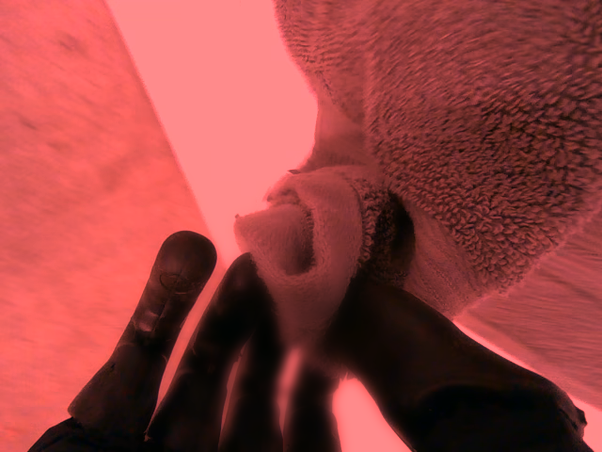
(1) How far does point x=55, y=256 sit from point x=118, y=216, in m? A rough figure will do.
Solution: around 0.10 m
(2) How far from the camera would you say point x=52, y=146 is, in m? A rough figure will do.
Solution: around 0.51 m
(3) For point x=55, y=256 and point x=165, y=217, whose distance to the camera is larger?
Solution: point x=165, y=217
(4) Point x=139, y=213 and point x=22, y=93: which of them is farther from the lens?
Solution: point x=139, y=213
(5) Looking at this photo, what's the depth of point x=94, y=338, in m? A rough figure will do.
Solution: around 0.60 m
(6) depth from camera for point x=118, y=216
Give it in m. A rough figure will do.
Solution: around 0.58 m
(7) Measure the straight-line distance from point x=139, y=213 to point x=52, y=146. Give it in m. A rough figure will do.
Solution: around 0.15 m
